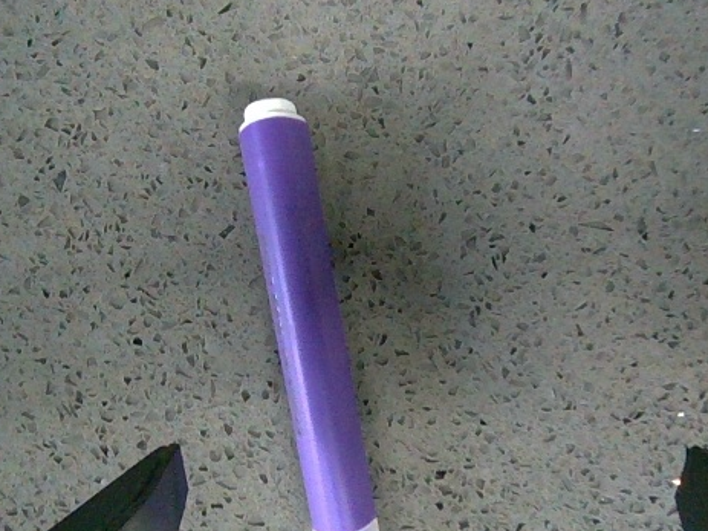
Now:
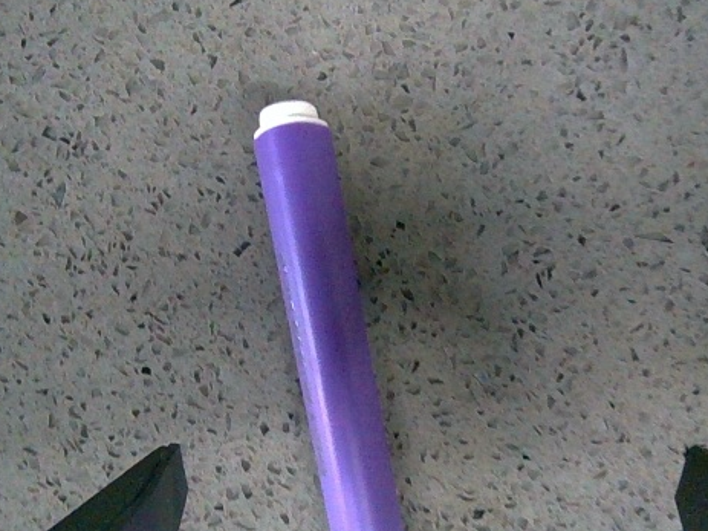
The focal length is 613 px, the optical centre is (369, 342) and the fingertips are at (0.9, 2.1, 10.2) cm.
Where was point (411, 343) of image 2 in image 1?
[380, 318]
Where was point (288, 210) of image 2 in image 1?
[269, 196]
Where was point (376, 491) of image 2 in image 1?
[347, 452]
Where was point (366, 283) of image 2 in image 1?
[339, 264]
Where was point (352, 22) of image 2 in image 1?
[328, 30]
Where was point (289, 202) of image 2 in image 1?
[270, 189]
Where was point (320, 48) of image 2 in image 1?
[299, 53]
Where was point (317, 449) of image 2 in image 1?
[294, 413]
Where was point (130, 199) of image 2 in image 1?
[125, 185]
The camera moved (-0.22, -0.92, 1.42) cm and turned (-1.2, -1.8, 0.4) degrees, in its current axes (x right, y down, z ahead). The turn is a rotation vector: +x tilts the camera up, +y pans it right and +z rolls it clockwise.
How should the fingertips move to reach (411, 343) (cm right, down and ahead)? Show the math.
Same point in image 1: (380, 318)
Lens distortion: small
Without the rotation = (380, 318) rotated by (1.2, 1.8, -0.4) degrees = (399, 305)
Disparity in y = 305 − 343 = -38 px
Pixels from centre = 305 − 342 = -37 px
Depth = (focal length × move down − pixels from centre × move ahead) ÷ disparity = (613 × (-0.92) − (-37) × 1.42) ÷ (-38) = (-563.96 − (-52.54)) ÷ (-38) = -511.42 ÷ (-38) = 13.5 cm
Right of the camera = (x − centre x) × depth ÷ focal length = (411 − 369) × 13.5 ÷ 613 = 0.9 cm
Down from the camera = (y − centre y) × depth ÷ focal length = (343 − 342) × 13.5 ÷ 613 = 0.0 cm
From the fingertips = (right, down, depth) − fingertips = (0.9, 0.0, 13.5) − (0.9, 2.1, 10.2) = (0.0, -2.1, 3.3) cm
Between the fingers? no
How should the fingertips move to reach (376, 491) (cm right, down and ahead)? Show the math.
Same point in image 1: (347, 452)
Lens distortion: small
Without the rotation = (347, 452) rotated by (1.2, 1.8, -0.4) degrees = (367, 439)
Disparity in y = 439 − 491 = -52 px
Pixels from centre = 439 − 342 = 97 px
Depth = (focal length × move down − pixels from centre × move ahead) ÷ disparity = (613 × (-0.92) − 97 × 1.42) ÷ (-52) = (-563.96 − 137.74) ÷ (-52) = -701.7 ÷ (-52) = 13.5 cm
Right of the camera = (x − centre x) × depth ÷ focal length = (376 − 369) × 13.5 ÷ 613 = 0.2 cm
Down from the camera = (y − centre y) × depth ÷ focal length = (491 − 342) × 13.5 ÷ 613 = 3.3 cm
From the fingertips = (right, down, depth) − fingertips = (0.2, 3.3, 13.5) − (0.9, 2.1, 10.2) = (-0.7, 1.2, 3.3) cm
Between the fingers? no
